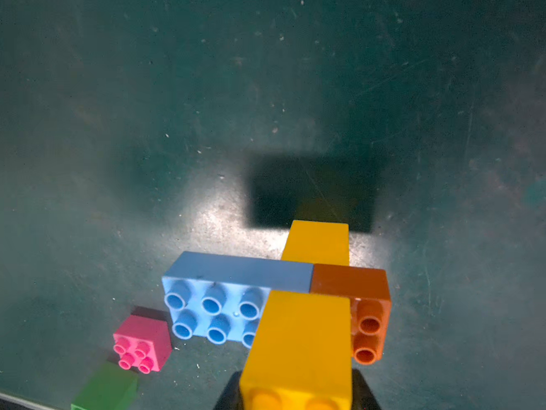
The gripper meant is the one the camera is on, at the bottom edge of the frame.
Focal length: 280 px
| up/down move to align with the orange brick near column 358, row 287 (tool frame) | 0.024 meters up |
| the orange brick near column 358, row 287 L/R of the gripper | Right |
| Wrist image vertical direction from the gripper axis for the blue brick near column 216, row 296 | Up |
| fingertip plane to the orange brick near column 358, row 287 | 0.021 meters |
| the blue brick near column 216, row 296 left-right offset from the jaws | 0.027 meters left |
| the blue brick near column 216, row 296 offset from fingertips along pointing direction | 0.022 meters |
